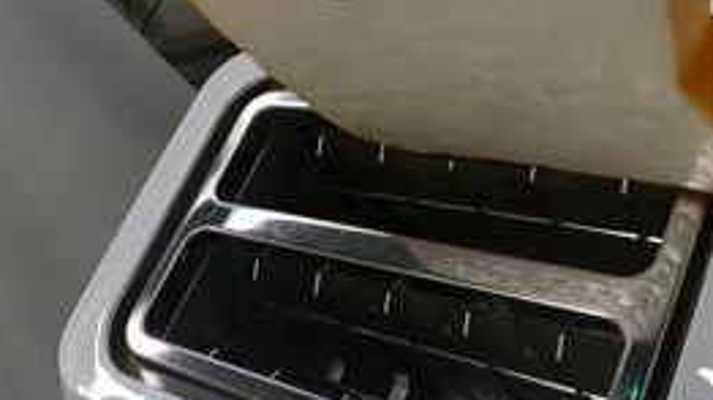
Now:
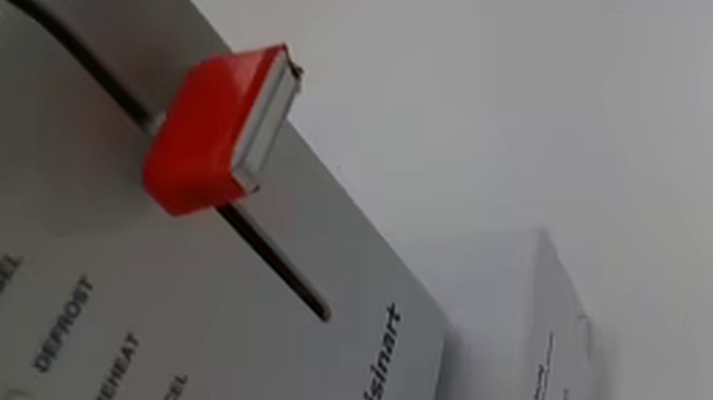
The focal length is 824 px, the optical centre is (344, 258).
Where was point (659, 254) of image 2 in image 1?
out of view
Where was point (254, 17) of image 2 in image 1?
out of view
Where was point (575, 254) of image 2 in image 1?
out of view
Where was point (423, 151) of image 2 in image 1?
out of view
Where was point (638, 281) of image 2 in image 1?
out of view
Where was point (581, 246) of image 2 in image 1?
out of view
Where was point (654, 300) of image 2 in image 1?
out of view
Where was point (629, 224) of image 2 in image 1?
out of view
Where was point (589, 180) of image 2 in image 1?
out of view
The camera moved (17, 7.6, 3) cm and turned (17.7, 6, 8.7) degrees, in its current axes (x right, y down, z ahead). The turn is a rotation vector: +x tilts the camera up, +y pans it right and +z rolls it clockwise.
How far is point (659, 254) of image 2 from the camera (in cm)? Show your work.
Same point in image 1: out of view, so can't triangulate
Estimated depth ≈ 31.4 cm
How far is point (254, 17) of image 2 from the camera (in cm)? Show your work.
Same point in image 1: out of view, so can't triangulate
Estimated depth ≈ 60.5 cm
